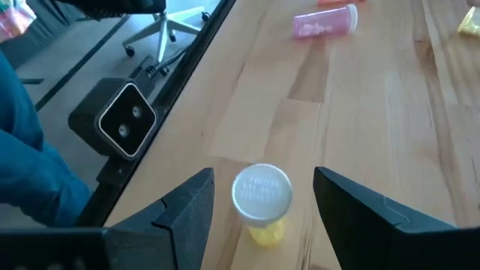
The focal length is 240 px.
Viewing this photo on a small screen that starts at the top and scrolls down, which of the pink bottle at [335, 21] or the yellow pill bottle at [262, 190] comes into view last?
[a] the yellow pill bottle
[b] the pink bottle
[a] the yellow pill bottle
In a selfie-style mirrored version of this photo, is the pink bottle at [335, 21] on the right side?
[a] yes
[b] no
[b] no
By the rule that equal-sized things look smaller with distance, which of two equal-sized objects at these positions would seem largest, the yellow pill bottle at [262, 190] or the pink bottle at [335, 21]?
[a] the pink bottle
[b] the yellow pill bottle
[b] the yellow pill bottle
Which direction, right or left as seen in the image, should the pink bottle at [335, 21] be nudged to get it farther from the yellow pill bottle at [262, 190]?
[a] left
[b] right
[b] right
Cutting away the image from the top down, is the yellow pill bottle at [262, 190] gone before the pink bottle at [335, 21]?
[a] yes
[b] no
[b] no
